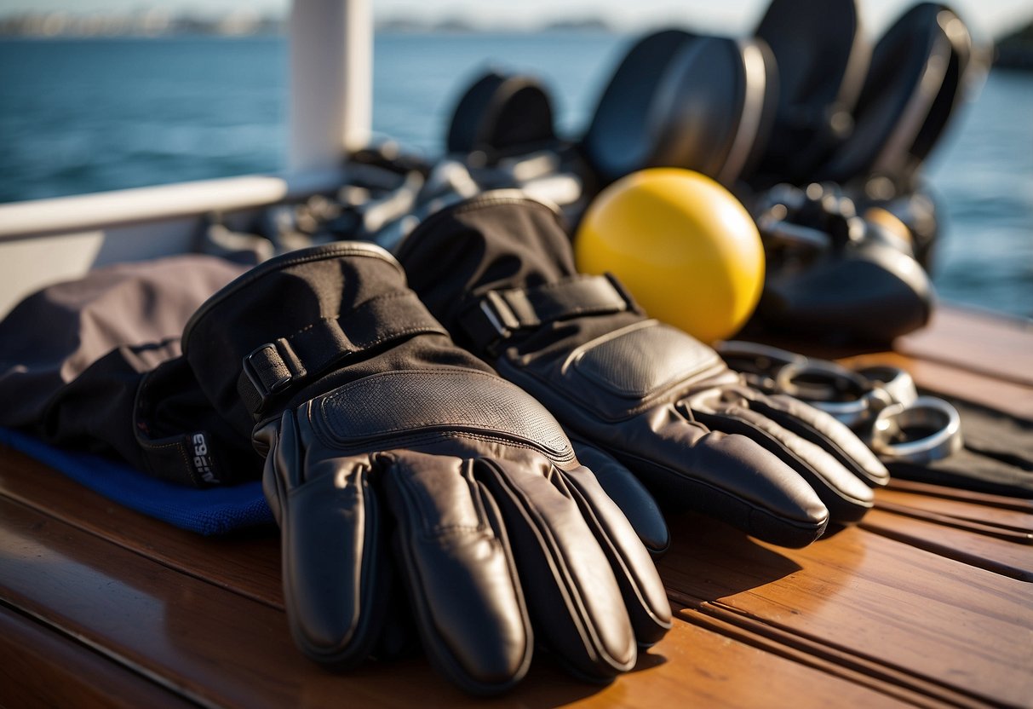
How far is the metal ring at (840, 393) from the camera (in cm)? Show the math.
Edge pixels: (783, 366), (877, 414)
Physical size ~ 6.3 cm
Size in pixels = sqrt((877 - 783)**2 + (414 - 366)**2) = 106 px
Focal length ~ 1180 px
Distance = focal length * physical size / size in pixels = 1180 * 6.3 / 106 = 70.1 cm
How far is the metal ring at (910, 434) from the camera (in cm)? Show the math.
Edge pixels: (870, 433), (962, 433)
Physical size ~ 5.1 cm
Size in pixels = 962 - 870 = 92 px
Distance = focal length * physical size / size in pixels = 1180 * 5.1 / 92 = 65.4 cm
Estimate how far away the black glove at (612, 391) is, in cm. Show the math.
Edge pixels: (428, 217), (845, 523)
Physical size ~ 25.1 cm
Size in pixels = sqrt((845 - 428)**2 + (523 - 217)**2) = 517 px
Distance = focal length * physical size / size in pixels = 1180 * 25.1 / 517 = 57.3 cm
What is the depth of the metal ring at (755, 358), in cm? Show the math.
Edge pixels: (714, 346), (806, 359)
Physical size ~ 6.1 cm
Size in pixels = sqrt((806 - 714)**2 + (359 - 346)**2) = 93 px
Distance = focal length * physical size / size in pixels = 1180 * 6.1 / 93 = 77.4 cm
